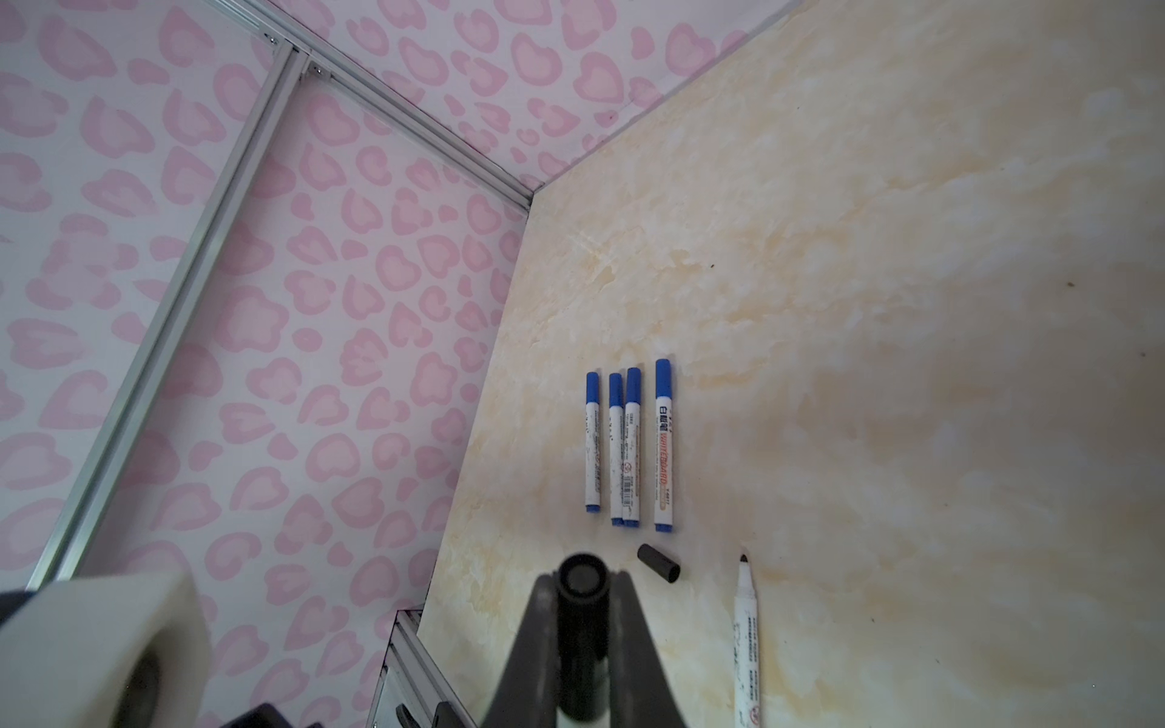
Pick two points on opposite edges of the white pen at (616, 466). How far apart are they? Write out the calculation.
Physical size ≈ 13.5 cm
Endpoints: (616, 373), (616, 525)
Size in the image = 525 - 373 = 152 px
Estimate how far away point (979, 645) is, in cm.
18.4
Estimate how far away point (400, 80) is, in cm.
64.3
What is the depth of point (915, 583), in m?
0.21
